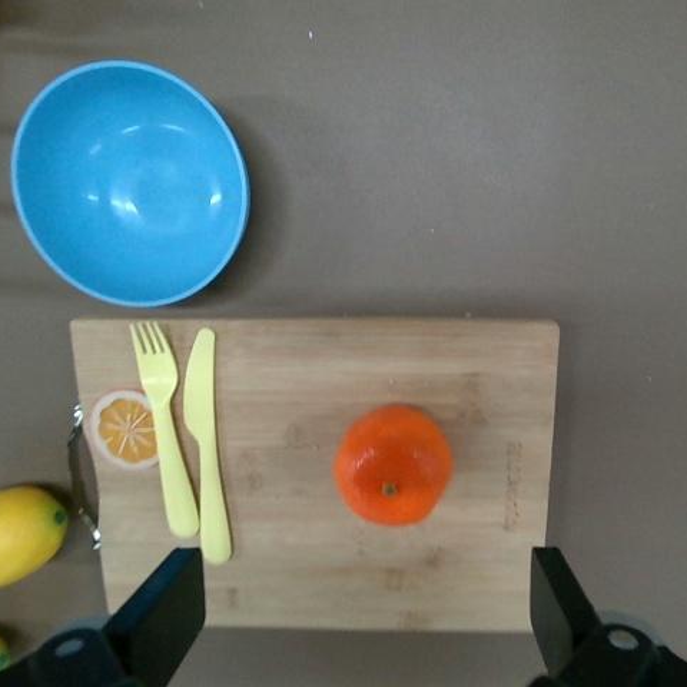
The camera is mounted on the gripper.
left or right to line up w/ the bamboo cutting board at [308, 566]?
Left
TCP to the blue bowl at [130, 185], side/vertical/depth components? Answer in centimeters. Roughly is fine.
Left 17 cm, then up 15 cm, then forward 20 cm
Up or down from the gripper's aim in the wrist cam: how far to the bamboo cutting board? Answer in centimeters. Roughly is fine.
Down 12 cm
How far must the fingertips go to be at the orange at [394, 458]? Answer in centimeters. Roughly is fine.
17 cm
